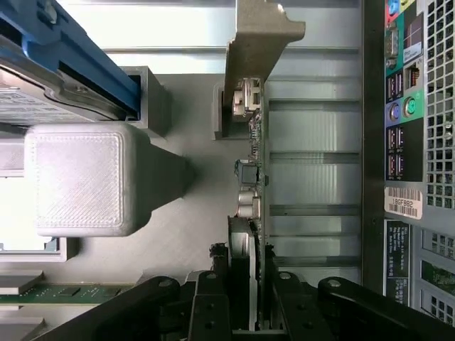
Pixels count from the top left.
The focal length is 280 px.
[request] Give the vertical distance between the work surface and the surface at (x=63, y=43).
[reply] 11.5 centimeters
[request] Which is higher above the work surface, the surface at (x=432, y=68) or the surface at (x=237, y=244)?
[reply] the surface at (x=237, y=244)
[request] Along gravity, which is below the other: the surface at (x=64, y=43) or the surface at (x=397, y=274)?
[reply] the surface at (x=397, y=274)
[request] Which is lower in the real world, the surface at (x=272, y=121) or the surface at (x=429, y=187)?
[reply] the surface at (x=272, y=121)
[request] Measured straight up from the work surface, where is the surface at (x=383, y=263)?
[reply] 1.9 centimeters
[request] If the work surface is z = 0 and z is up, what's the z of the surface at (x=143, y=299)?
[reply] 11.8 centimeters
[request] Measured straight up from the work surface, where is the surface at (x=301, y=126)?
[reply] 0.0 centimeters
